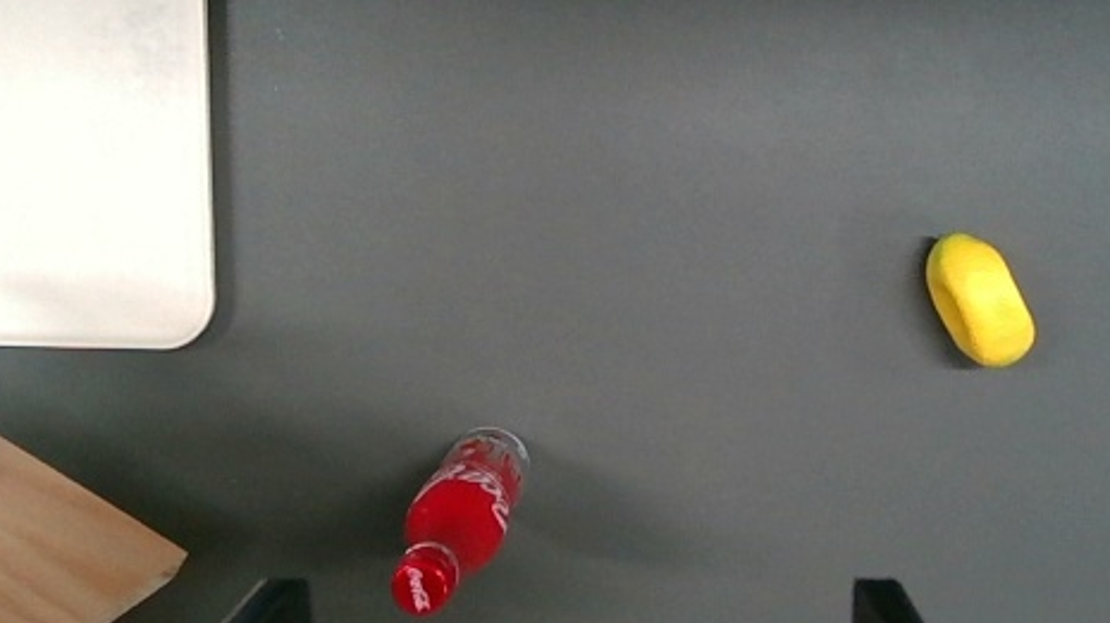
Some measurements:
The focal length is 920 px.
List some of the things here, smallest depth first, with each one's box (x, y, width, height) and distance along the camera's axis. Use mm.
1. red soda bottle: [391, 427, 137, 189]; 470 mm
2. yellow object: [926, 232, 110, 136]; 541 mm

